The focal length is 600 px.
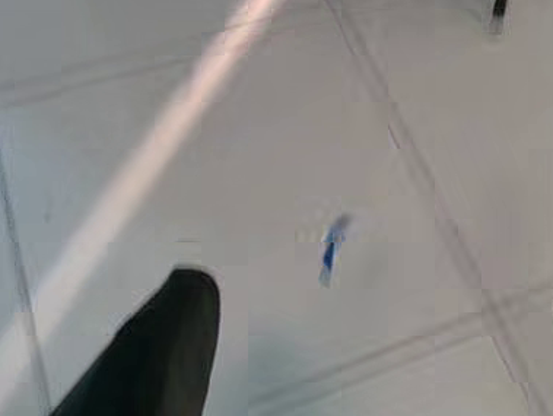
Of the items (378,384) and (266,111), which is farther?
(266,111)

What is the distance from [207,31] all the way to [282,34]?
11.3 centimetres

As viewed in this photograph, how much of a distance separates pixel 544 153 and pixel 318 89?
1.138 feet

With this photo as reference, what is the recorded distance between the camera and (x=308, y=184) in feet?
2.70

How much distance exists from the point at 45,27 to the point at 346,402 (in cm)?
69.6

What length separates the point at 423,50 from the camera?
89.5 centimetres

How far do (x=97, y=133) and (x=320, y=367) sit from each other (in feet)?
1.47

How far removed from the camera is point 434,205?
806mm

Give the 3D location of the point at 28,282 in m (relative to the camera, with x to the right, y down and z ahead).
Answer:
(-0.314, 0.095, 0.787)

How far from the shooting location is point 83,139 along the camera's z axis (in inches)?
33.74

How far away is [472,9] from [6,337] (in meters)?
0.82

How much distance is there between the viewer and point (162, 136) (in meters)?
0.85

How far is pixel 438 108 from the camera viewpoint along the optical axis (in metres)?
0.86

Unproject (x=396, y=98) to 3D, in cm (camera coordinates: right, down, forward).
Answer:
(17.9, -16.4, 86.7)

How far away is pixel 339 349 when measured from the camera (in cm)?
73.9

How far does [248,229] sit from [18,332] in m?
0.31

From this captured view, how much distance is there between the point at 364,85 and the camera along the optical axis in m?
0.88

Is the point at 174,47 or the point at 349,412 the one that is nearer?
the point at 349,412

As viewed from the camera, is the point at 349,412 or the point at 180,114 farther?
the point at 180,114

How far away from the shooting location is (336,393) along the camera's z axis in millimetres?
718

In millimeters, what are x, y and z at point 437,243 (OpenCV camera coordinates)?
(220, 48, 787)
